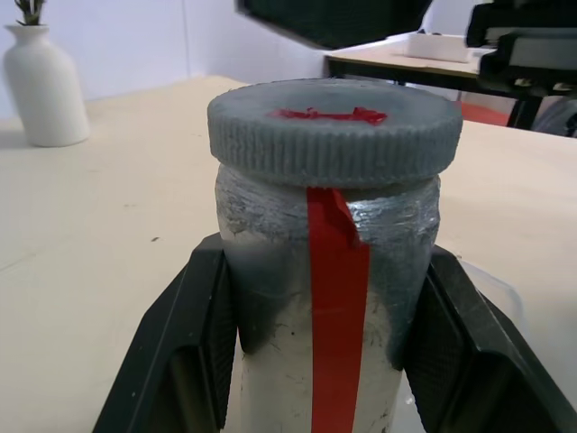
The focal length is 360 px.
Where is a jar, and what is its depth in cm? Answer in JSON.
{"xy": [324, 262], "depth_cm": 6.0}
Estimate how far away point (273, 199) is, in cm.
6.0
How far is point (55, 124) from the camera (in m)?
0.44
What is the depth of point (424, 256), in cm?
6.7
